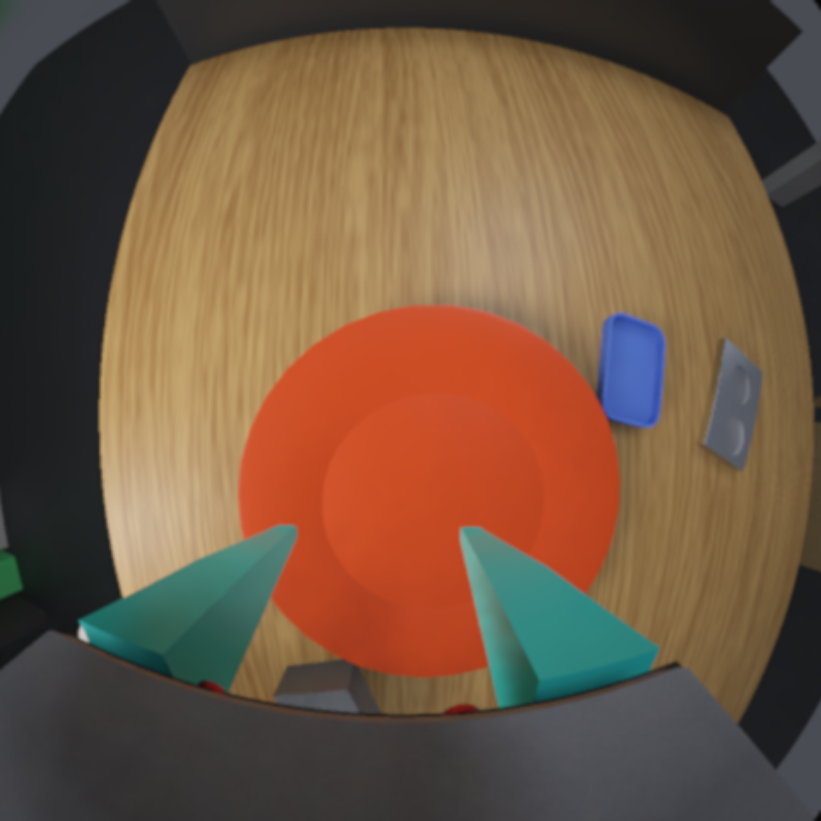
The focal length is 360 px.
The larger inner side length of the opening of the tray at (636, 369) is 7 centimetres.
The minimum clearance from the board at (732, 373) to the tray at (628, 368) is 6 centimetres.
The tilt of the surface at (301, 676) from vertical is 0°.
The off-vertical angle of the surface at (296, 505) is 73°.
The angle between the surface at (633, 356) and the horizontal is 0°.
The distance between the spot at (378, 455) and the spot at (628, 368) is 19 centimetres.
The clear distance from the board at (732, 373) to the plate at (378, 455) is 10 centimetres.
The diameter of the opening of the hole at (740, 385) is 3 centimetres.
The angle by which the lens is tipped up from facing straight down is 2°.
